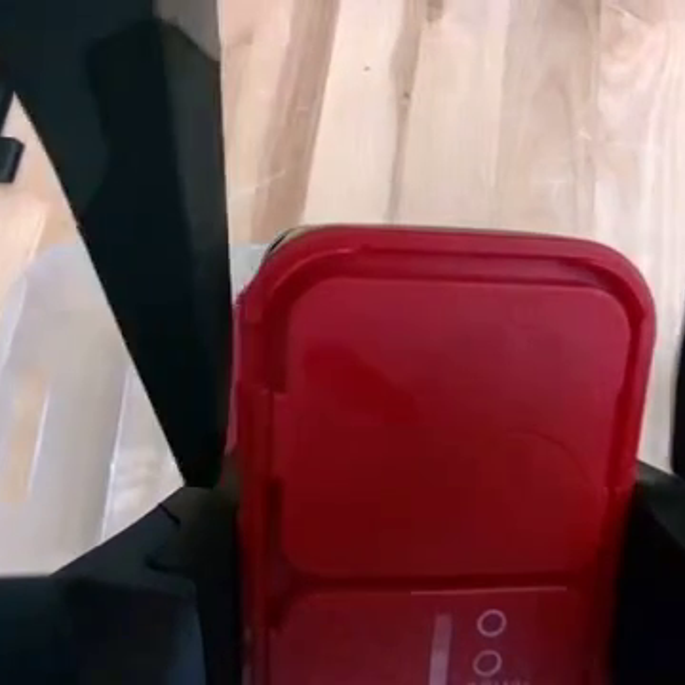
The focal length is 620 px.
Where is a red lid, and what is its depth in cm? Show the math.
Position in the image: (446, 351)
Opposite edges: (240, 454), (634, 454)
Size in pixels = 634 - 240 = 394 px
True size ≈ 4.6 cm
Depth = focal length · true size / size in pixels = 620 · 4.6 / 394 = 7.2 cm
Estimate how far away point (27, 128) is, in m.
0.349
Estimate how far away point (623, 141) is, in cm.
30.5
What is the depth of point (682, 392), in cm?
8.9
